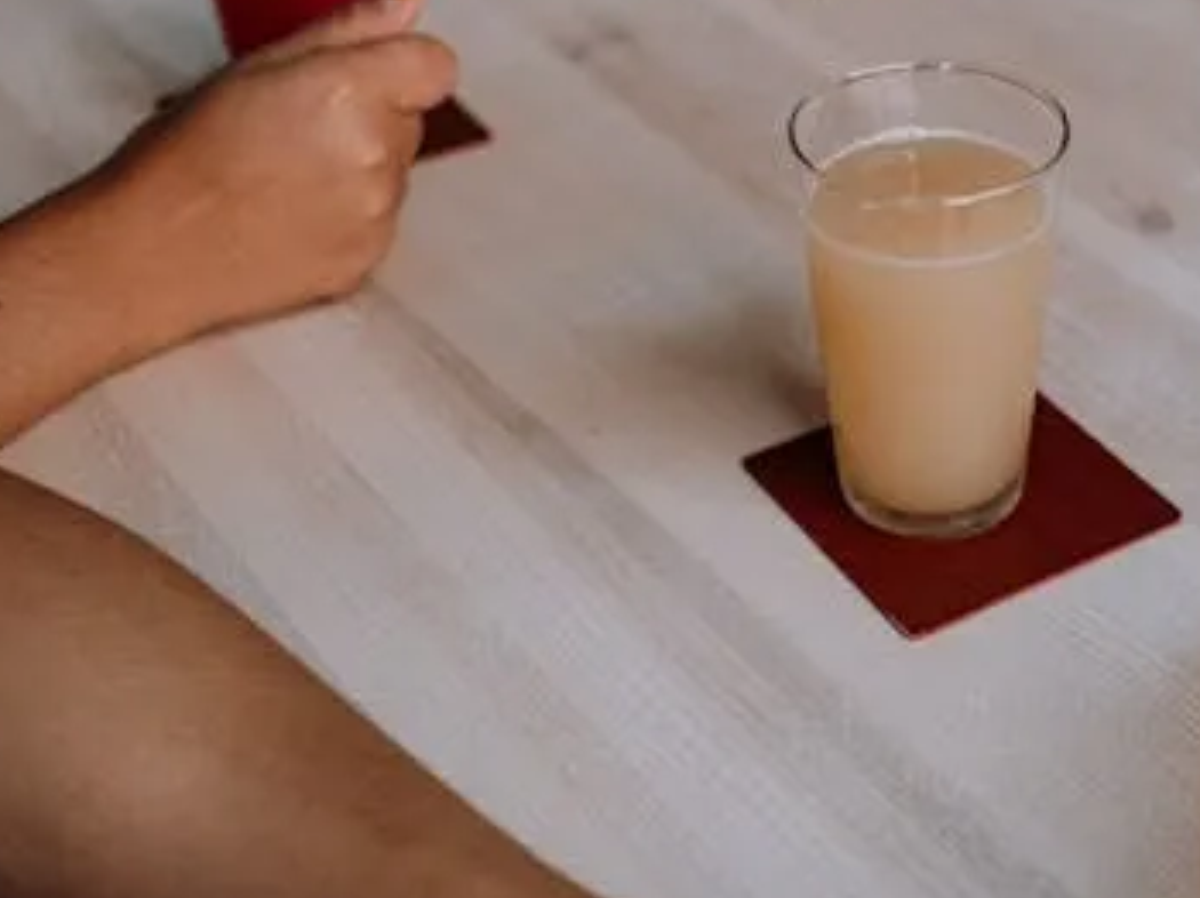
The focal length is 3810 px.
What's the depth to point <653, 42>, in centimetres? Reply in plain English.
The distance from the camera to point <653, 42> is 132.4 centimetres.
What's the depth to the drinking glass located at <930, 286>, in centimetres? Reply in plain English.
The distance from the camera to the drinking glass located at <930, 286> is 104.2 centimetres.
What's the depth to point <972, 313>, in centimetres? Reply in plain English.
The distance from the camera to point <972, 313> is 104.8 centimetres.
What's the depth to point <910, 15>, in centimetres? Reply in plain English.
The distance from the camera to point <910, 15> is 133.4 centimetres.
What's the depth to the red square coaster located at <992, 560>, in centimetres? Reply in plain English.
The distance from the camera to the red square coaster located at <992, 560> is 106.2 centimetres.
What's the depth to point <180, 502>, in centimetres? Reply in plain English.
The distance from the camera to point <180, 502> is 109.7 centimetres.
